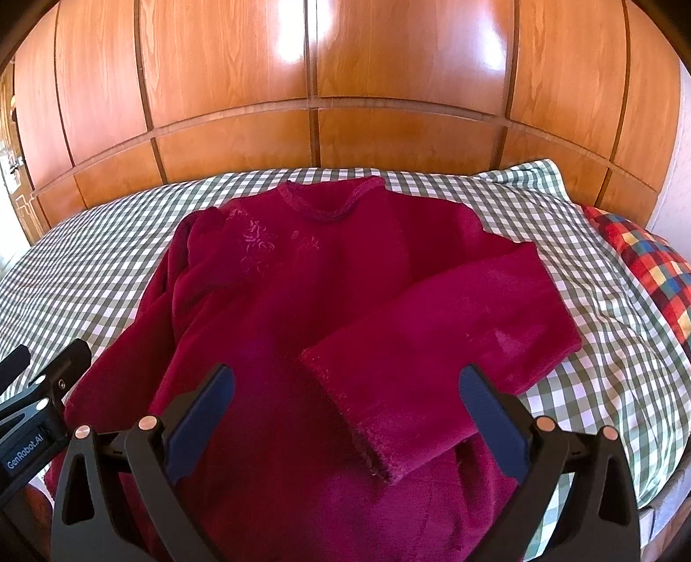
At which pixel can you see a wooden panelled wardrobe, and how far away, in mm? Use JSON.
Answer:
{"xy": [328, 82], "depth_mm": 388}

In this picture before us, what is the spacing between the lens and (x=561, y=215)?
38.3 centimetres

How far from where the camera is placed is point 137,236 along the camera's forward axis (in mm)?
345

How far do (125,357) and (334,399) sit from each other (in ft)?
0.479

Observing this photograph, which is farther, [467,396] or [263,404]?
[263,404]

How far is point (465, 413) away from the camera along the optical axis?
12.1cm

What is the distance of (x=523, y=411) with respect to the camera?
0.066 meters

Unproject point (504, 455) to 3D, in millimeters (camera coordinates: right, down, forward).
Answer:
(50, 53, 61)

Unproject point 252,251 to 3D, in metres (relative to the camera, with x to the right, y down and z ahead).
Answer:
(-0.086, -0.027, 0.241)

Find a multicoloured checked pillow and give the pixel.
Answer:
(656, 268)

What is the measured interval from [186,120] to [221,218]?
37.3 centimetres

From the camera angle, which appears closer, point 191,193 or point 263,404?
point 263,404

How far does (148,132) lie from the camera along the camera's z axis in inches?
16.49

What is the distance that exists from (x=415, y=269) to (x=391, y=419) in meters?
0.156

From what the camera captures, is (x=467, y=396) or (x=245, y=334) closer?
(x=467, y=396)

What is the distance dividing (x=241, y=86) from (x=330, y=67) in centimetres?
16.7

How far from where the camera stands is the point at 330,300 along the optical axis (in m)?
0.216

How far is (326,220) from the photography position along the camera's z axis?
28.8 centimetres

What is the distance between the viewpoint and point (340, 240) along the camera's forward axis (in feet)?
0.881
